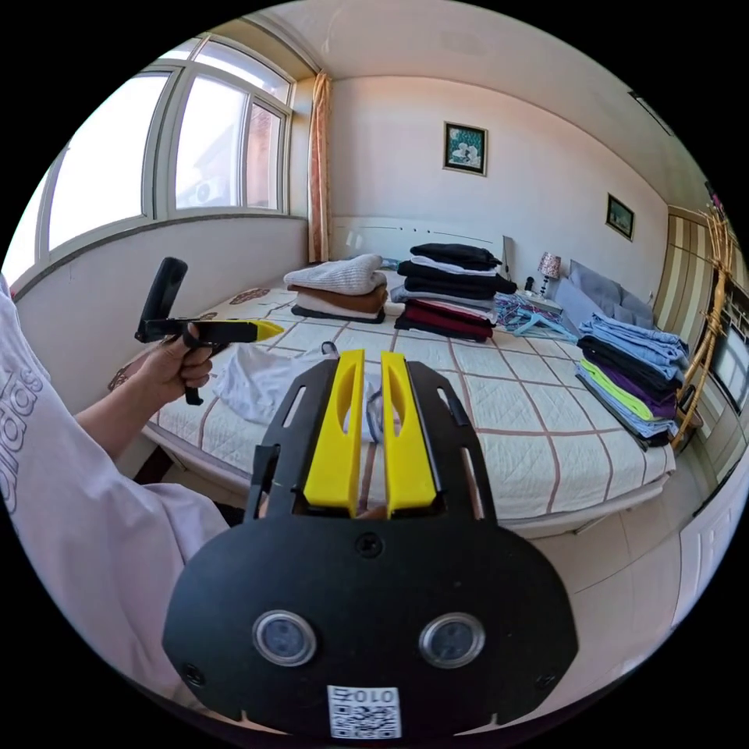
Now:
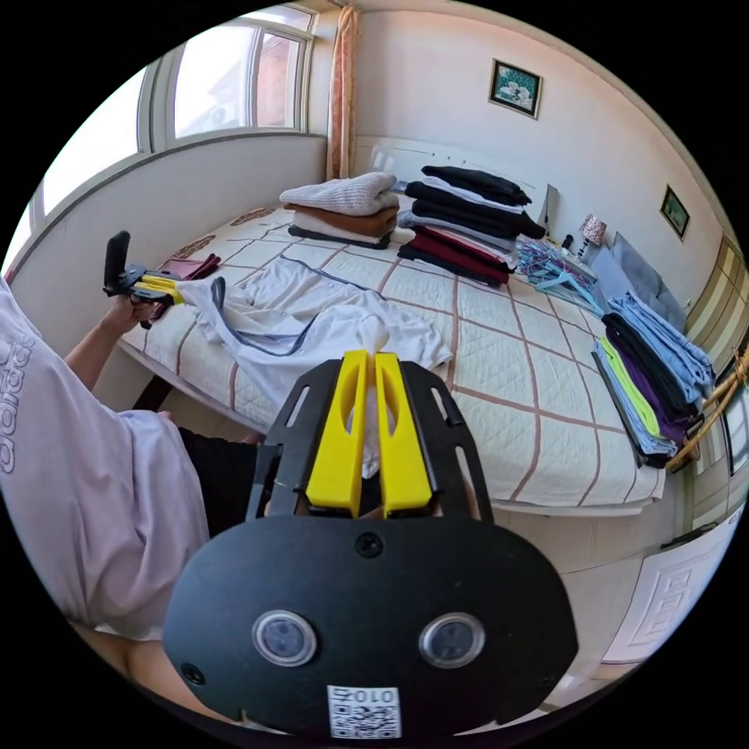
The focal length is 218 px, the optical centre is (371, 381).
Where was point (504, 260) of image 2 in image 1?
[487, 318]
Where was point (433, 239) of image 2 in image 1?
[424, 310]
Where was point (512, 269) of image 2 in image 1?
[494, 324]
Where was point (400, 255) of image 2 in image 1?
[397, 327]
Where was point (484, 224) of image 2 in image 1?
[467, 290]
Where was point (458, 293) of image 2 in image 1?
[454, 353]
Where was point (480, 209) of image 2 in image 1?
[462, 278]
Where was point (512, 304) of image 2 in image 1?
[500, 353]
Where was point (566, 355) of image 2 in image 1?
[555, 383]
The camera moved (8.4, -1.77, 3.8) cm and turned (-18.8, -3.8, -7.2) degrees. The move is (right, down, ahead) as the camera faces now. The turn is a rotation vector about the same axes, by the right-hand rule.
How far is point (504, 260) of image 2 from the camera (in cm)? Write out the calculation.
Same point in image 1: (487, 318)
Lens distortion: too large to triangulate
Depth by eye ≈ 46.1 cm
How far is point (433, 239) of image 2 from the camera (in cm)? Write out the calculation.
Same point in image 1: (424, 310)
Lens distortion: too large to triangulate
Depth by eye ≈ 52.1 cm
